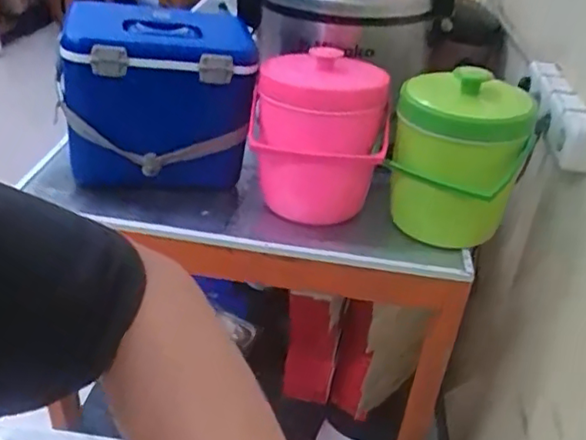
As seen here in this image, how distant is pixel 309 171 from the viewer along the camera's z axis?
3.250 feet

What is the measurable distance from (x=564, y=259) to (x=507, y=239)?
0.417ft

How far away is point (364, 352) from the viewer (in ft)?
4.733

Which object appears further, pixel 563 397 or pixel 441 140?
pixel 563 397

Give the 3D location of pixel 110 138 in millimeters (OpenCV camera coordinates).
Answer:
(-312, -138, 1043)

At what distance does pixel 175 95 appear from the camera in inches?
40.02

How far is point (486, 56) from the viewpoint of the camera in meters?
1.399

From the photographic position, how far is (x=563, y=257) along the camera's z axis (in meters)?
1.352

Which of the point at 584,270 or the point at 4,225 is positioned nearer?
the point at 4,225

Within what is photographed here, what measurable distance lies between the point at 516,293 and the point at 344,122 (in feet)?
2.679

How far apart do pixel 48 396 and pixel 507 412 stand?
1536 mm

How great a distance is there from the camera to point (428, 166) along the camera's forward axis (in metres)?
1.004

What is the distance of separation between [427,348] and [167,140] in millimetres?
628

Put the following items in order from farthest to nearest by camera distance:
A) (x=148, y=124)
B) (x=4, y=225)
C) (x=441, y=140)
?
(x=148, y=124)
(x=441, y=140)
(x=4, y=225)

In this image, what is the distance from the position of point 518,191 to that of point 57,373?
1.135 meters

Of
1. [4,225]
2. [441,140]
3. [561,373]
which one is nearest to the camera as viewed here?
[4,225]

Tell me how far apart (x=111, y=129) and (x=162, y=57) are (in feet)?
0.494

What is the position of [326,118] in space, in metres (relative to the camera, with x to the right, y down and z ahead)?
(0.051, -0.155, 0.928)

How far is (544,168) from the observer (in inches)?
45.41

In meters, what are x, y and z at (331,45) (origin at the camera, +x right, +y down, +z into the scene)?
(0.067, -0.302, 1.060)

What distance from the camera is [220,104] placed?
1054 mm

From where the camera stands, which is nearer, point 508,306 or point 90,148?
point 90,148

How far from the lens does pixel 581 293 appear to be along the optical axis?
4.552ft
